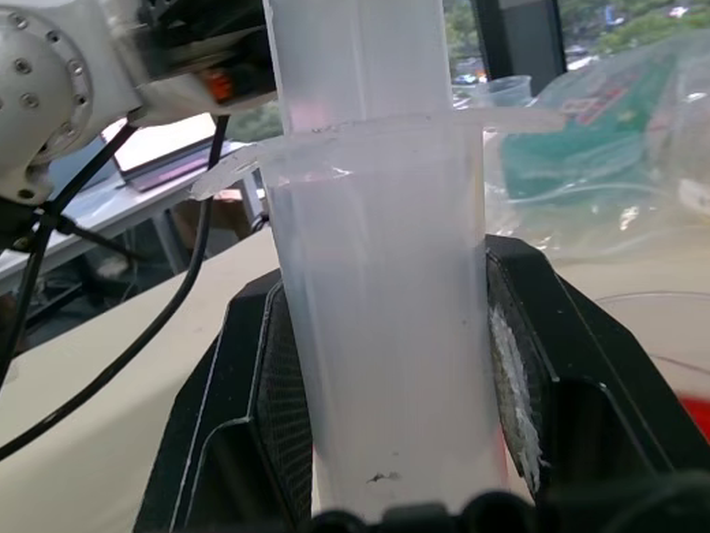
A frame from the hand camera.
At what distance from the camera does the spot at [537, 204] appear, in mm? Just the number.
441
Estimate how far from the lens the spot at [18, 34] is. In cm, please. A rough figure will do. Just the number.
18
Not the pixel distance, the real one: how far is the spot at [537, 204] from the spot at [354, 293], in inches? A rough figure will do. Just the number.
16
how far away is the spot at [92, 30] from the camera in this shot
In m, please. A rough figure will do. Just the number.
0.19
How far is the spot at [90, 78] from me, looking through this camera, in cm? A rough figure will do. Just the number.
19
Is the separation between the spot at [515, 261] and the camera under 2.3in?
No.
